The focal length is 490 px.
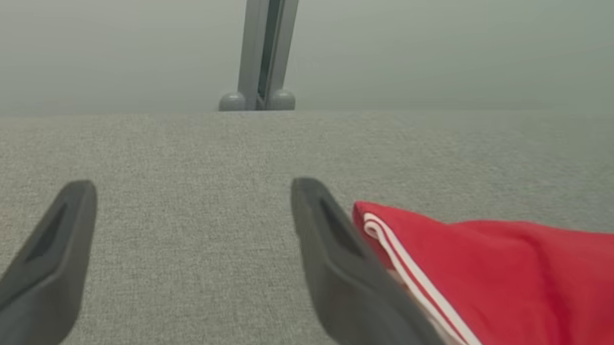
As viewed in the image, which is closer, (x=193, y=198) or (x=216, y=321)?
(x=216, y=321)

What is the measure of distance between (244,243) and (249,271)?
21 millimetres

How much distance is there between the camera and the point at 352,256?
0.086 metres

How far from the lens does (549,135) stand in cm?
47.5

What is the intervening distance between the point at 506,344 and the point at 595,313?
0.125 ft

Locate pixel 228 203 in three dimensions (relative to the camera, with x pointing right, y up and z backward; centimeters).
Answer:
(-5.0, -2.0, -31.1)

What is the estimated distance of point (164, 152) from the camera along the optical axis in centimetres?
35.4

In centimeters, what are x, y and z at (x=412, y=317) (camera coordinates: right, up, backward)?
(1.5, -2.1, -7.6)

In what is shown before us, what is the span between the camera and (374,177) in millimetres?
362

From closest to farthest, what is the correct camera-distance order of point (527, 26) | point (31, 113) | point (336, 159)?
point (336, 159)
point (31, 113)
point (527, 26)

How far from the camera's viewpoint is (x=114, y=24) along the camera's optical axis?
0.603 meters

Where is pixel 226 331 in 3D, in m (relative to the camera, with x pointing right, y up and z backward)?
(-0.038, -0.076, -0.233)

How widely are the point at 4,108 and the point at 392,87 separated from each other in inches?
22.68

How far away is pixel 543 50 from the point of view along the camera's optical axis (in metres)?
0.803

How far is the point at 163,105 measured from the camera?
2.276ft

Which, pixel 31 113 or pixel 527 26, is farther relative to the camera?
pixel 527 26

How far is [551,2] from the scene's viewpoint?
2.484 feet

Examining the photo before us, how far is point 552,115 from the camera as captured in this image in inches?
20.49

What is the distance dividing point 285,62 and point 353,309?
2.191 ft

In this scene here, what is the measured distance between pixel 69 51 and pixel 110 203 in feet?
1.353

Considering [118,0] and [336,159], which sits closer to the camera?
[336,159]

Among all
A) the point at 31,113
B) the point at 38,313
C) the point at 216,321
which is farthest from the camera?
the point at 31,113

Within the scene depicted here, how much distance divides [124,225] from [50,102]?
1.524 ft
